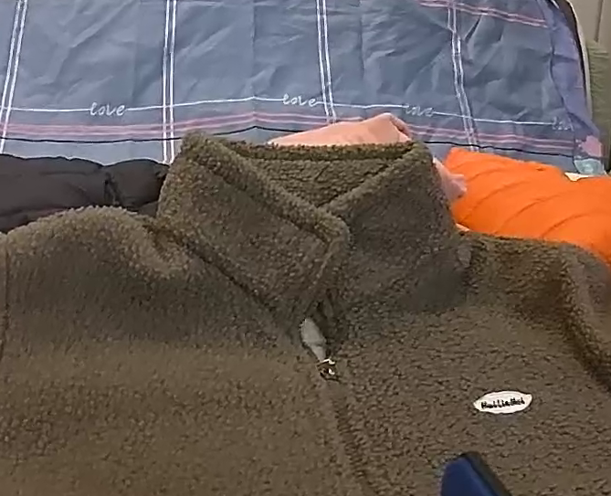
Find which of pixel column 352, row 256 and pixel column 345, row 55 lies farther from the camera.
Pixel column 345, row 55
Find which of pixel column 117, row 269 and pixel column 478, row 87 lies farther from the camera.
Pixel column 478, row 87
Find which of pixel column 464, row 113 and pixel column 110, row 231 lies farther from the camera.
Pixel column 464, row 113
